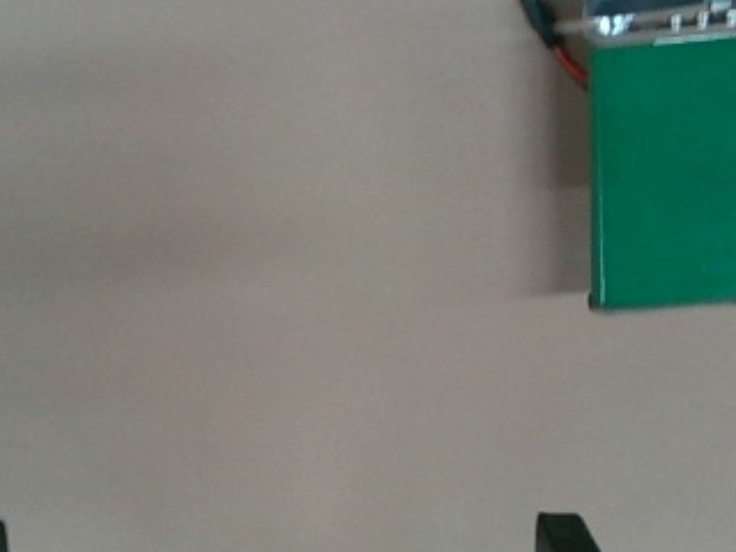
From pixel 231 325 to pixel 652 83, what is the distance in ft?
0.99

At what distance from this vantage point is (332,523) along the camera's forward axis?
65.7 cm

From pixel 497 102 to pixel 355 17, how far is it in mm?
100

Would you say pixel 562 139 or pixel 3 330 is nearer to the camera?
pixel 562 139

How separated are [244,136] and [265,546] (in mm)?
309

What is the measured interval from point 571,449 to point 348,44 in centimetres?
32.1

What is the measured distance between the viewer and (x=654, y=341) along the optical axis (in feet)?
1.98

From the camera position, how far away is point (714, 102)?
0.47 m

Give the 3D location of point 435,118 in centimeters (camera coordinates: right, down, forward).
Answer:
(4.1, -9.6, 53.6)

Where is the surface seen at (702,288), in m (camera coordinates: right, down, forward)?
(0.187, 0.006, 0.508)

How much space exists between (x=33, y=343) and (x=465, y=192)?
0.991 ft

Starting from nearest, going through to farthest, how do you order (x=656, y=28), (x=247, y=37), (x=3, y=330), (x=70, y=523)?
1. (x=656, y=28)
2. (x=247, y=37)
3. (x=3, y=330)
4. (x=70, y=523)

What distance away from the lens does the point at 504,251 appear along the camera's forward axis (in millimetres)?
573

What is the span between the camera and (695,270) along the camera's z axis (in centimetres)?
50.4

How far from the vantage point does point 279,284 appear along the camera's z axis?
0.58 m

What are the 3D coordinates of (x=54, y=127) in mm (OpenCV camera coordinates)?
(-192, -90, 531)

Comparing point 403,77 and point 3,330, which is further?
point 3,330

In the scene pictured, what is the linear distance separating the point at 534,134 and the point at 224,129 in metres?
0.19

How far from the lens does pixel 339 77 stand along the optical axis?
0.52 m

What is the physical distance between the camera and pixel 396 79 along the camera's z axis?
0.53 m

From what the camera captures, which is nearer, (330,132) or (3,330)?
(330,132)

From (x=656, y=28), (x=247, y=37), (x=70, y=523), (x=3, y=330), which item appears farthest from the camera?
(x=70, y=523)

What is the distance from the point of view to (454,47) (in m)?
0.52
